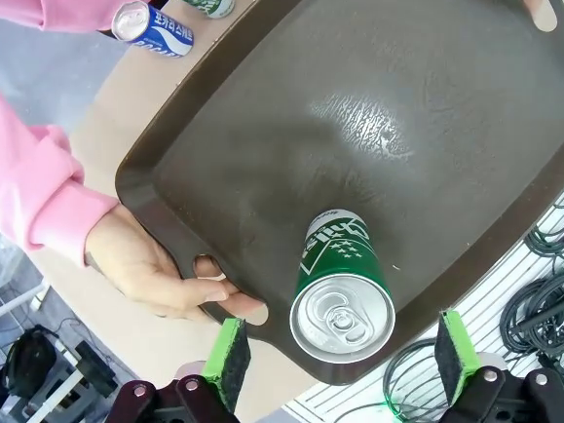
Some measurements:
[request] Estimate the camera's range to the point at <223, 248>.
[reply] 35.7 cm
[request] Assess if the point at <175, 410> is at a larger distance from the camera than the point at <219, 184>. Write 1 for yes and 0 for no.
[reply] 0
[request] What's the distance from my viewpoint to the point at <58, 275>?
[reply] 58.6 cm
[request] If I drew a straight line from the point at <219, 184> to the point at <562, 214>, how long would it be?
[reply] 66.8 cm
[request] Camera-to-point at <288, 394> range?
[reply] 56.6 cm
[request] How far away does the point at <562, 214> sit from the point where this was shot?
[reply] 55.8 cm
